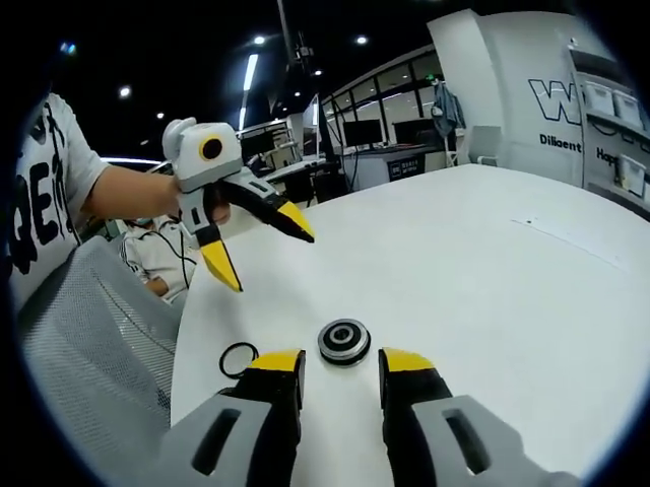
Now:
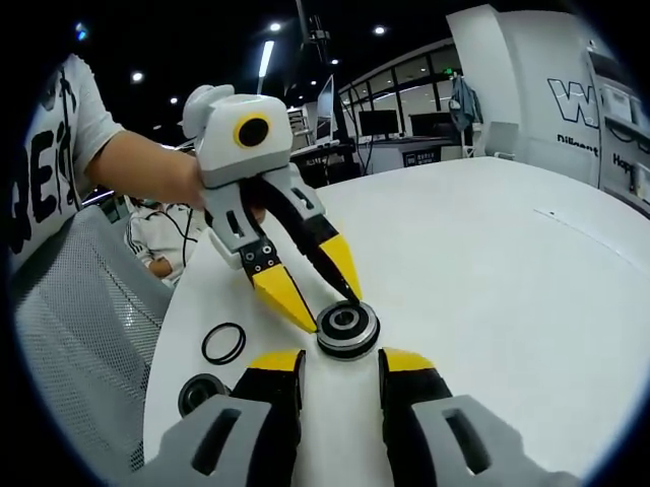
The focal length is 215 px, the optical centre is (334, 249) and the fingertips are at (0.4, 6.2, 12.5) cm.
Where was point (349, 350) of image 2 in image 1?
[347, 359]
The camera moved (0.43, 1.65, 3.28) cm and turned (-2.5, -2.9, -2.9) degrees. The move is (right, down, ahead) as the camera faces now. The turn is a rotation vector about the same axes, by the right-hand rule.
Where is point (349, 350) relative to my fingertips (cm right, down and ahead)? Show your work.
In image 1: (347, 359)
Lens distortion: small
Corrected for the turn = (347, 359) rotated by (2.5, 2.9, 2.9) degrees = (352, 349)
Disparity in x = 352 - 349 = 3 px, too small to triangulate
Estimated depth ~ 12.1 cm
Right of the camera ~ 0.9 cm
Down from the camera ~ 6.2 cm
From the fingertips = (right, down, depth) - fingertips = (0.9, 6.2, 12.1) - (0.4, 6.2, 12.5) = (0.5, 0.0, -0.4) cm
Is that point where the fingertips would close? yes
